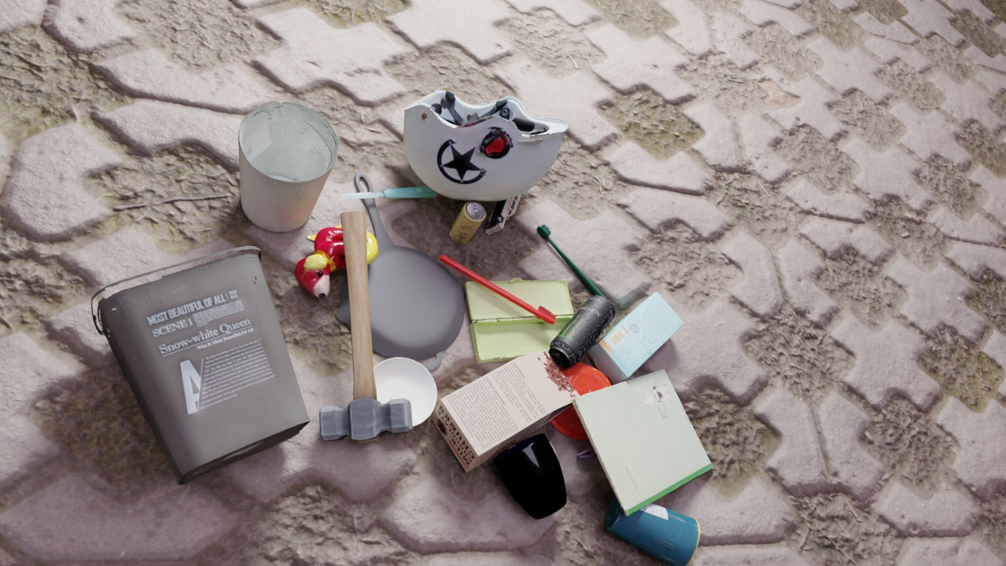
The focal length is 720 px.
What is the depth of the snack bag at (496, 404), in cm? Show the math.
Edge pixels: (445, 441), (562, 371)
Physical span ≈ 20.0 cm
Apparent span = √((562 - 445)² + (441 - 371)²) = 136 px
Depth = focal length × physical span / apparent span = 720 × 20.0 / 136 = 105.9 cm
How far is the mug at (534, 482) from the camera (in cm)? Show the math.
Edge pixels: (517, 443), (553, 514)
Physical span ≈ 11.5 cm
Apparent span = √((553 - 517)² + (514 - 443)²) = 80 px
Depth = focal length × physical span / apparent span = 720 × 11.5 / 80 = 103.5 cm
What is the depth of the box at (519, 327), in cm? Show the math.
Edge pixels: (468, 311), (574, 311)
Physical span ≈ 17.2 cm
Apparent span = 574 - 468 = 106 px
Depth = focal length × physical span / apparent span = 720 × 17.2 / 106 = 116.8 cm
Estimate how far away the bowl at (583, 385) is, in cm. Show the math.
Edge pixels: (592, 366), (563, 435)
Physical span ≈ 11.7 cm
Apparent span = √((592 - 563)² + (435 - 366)²) = 75 px
Depth = focal length × physical span / apparent span = 720 × 11.7 / 75 = 112.3 cm
